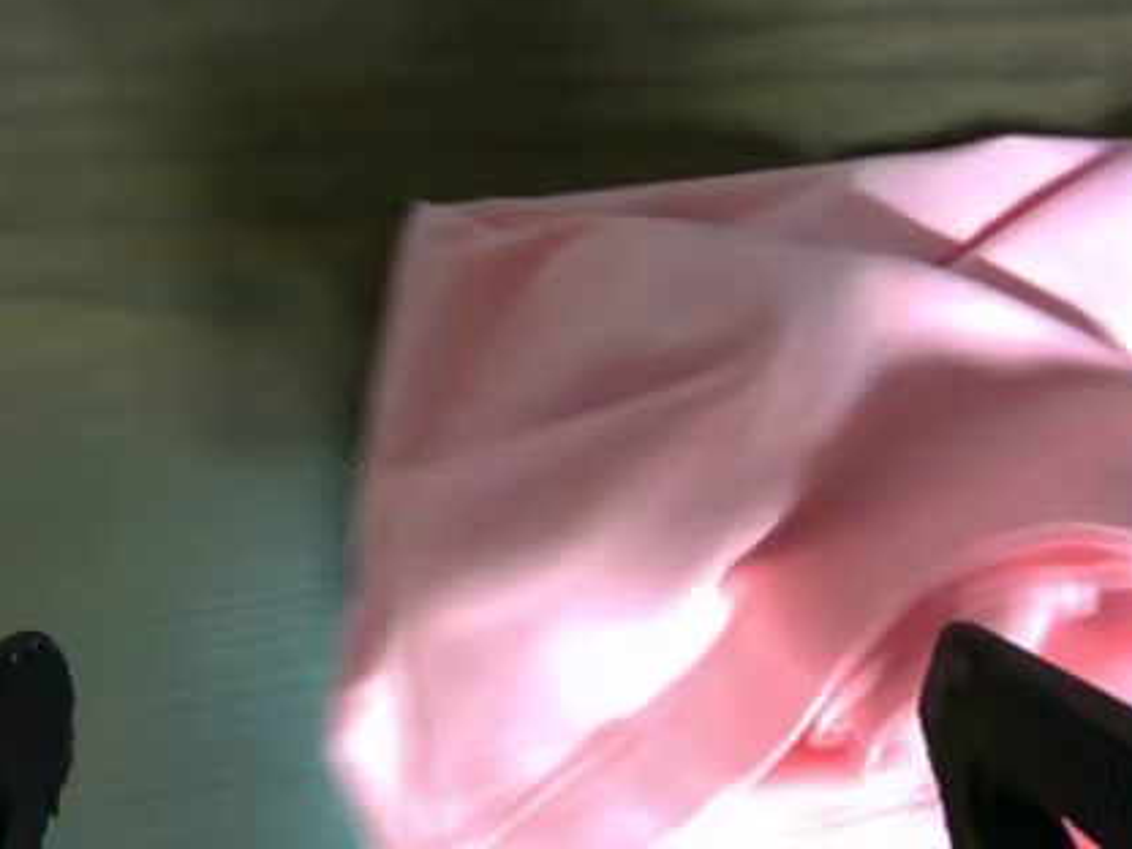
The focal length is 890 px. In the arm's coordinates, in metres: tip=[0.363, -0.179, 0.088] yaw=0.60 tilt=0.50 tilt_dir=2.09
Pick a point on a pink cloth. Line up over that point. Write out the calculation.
Pink cloth: pixel (804, 412)
Where the gripper would land: (463, 591)
Error right in the picture ≈ 0.057 m
Error up in the picture ≈ 0.028 m
Picture right, in the arm's axes = (cos(yaw), sin(yaw)) = (cos(0.60), sin(0.60)) = (0.825, 0.565)
Picture up, in the arm's axes = (-sin(yaw), cos(yaw)) = (-0.565, 0.825)
Move = error right × picture right + error up × picture up = 0.057 × (0.825, 0.565) + 0.028 × (-0.565, 0.825) = (0.031, 0.055) m
Target = tip + move = (0.363, -0.179) + (0.031, 0.055) = (0.394, -0.124) m
Length of the move = √(0.031² + 0.055²) = 0.063 m
Lined up already (within 0.02 m)? 0.063 ≥ 0.02, so no
